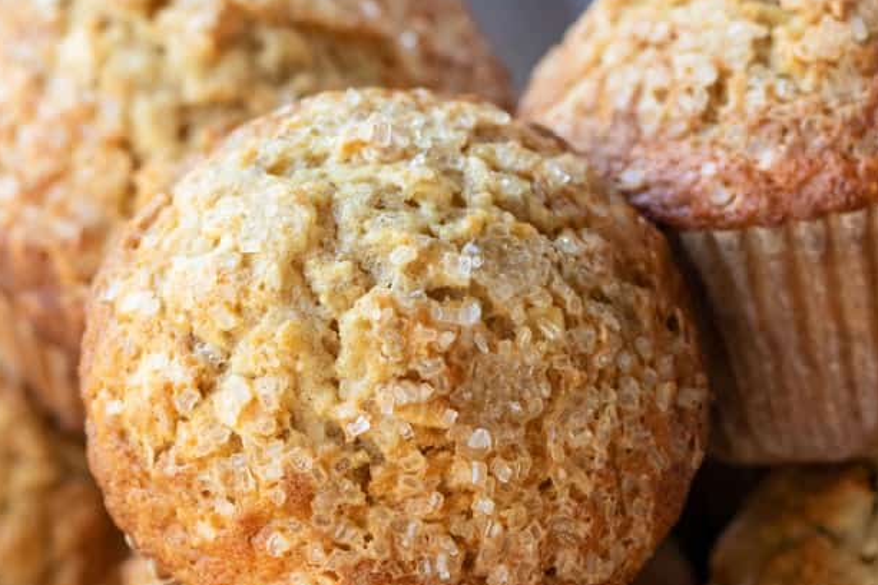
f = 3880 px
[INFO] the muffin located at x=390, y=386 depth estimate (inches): 18.2
